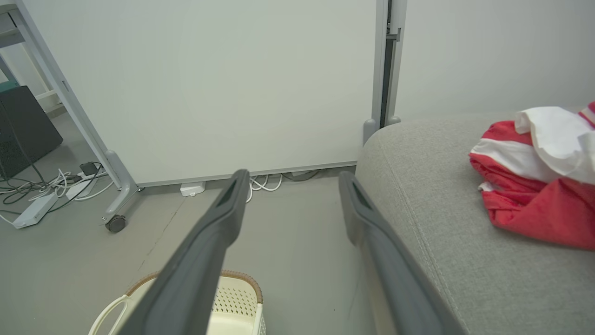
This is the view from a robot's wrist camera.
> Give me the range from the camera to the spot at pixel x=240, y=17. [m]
From the lens, the spot at pixel x=240, y=17 is about 0.60 metres away.
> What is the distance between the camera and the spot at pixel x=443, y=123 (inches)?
The camera sees the spot at pixel x=443, y=123 at a depth of 17 inches.
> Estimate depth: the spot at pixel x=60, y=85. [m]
The distance between the lens and the spot at pixel x=60, y=85 is 0.70 metres.
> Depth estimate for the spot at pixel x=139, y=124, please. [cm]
The camera is separated from the spot at pixel x=139, y=124 by 78 centimetres.
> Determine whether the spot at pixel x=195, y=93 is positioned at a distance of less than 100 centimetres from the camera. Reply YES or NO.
YES
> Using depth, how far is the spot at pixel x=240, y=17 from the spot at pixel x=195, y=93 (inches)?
As the crow flies, the spot at pixel x=240, y=17 to the spot at pixel x=195, y=93 is 10 inches.
